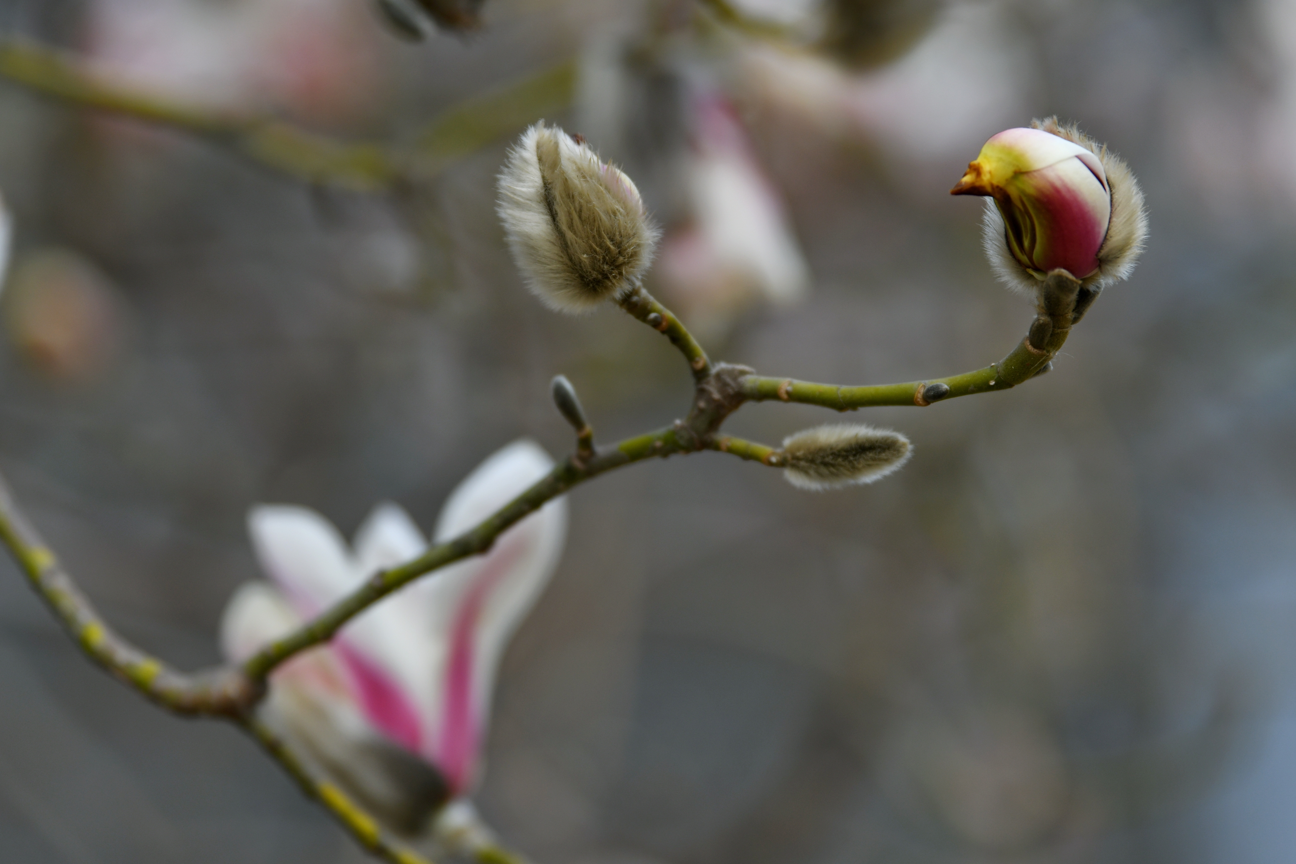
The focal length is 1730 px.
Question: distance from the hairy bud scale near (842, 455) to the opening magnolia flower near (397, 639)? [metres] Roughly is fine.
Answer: 0.13

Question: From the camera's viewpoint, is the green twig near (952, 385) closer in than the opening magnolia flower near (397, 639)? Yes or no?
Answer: yes

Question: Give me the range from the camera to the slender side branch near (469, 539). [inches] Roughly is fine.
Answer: 11

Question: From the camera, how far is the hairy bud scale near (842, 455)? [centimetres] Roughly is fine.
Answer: 25

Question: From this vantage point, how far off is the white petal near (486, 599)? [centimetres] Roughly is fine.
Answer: 34

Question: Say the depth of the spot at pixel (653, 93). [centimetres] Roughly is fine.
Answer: 42

